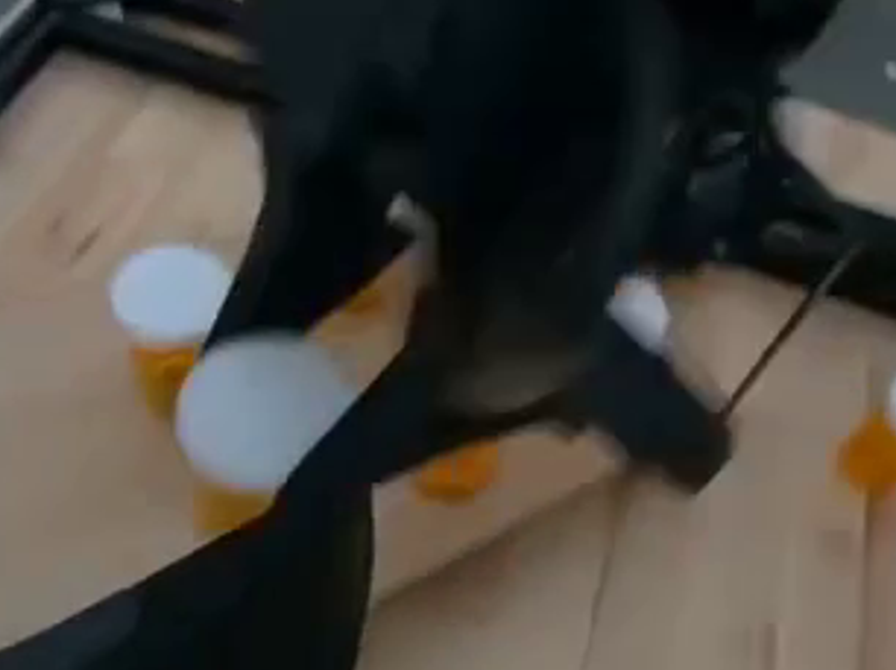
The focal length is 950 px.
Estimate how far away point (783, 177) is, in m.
0.63
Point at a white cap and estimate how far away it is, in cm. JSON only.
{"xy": [264, 396], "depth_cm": 25.4}
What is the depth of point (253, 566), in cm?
8.0
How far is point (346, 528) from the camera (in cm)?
9.4
